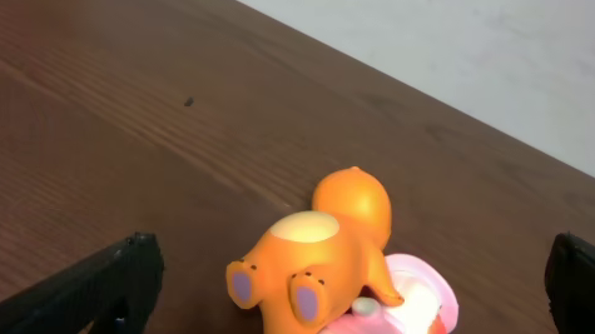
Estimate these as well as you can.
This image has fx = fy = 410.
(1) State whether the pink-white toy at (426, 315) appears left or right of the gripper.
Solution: Right
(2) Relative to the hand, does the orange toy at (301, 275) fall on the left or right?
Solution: Left
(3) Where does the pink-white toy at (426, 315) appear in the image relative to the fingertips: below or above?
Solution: Below
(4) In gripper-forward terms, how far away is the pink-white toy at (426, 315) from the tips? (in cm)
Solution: 8.9 centimetres
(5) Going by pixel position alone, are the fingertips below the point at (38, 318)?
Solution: No
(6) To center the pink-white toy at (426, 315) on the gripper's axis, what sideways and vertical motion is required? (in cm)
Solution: Right 4.6 centimetres, down 13.8 centimetres
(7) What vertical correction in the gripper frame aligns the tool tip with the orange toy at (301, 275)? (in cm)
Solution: Down 9.1 centimetres
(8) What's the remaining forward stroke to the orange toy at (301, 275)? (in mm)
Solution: 76 millimetres
